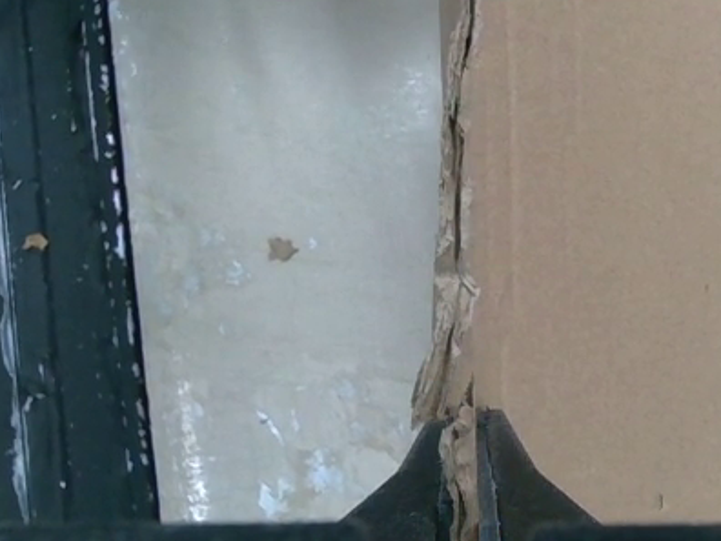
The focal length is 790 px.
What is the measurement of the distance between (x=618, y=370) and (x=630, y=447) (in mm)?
16

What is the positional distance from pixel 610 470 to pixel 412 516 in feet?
0.271

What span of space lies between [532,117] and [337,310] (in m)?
0.280

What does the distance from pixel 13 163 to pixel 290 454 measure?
8.54 inches

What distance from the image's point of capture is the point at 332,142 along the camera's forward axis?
1.473ft

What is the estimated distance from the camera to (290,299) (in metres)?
0.441

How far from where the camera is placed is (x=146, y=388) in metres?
0.442

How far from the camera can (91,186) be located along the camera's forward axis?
0.454 metres

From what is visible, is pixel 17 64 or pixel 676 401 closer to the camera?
pixel 676 401

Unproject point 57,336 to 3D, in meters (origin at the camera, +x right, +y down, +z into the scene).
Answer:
(-0.157, 0.034, 0.444)

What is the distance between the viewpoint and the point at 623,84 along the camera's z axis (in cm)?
17.7

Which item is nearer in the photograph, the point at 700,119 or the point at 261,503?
the point at 700,119

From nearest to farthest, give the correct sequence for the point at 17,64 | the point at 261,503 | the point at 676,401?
1. the point at 676,401
2. the point at 261,503
3. the point at 17,64

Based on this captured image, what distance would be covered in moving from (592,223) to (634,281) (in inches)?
0.63

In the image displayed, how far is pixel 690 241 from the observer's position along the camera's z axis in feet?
0.571

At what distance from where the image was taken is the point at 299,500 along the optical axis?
42.8 centimetres

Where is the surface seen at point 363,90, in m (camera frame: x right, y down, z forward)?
(0.003, -0.102, 0.451)

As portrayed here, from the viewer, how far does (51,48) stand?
0.465 metres

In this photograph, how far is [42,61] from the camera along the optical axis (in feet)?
1.522

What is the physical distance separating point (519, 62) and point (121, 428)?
13.29 inches

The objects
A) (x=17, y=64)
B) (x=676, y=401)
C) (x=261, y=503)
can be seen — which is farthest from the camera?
(x=17, y=64)

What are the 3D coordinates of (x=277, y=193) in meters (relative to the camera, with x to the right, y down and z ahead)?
(-0.043, -0.042, 0.448)
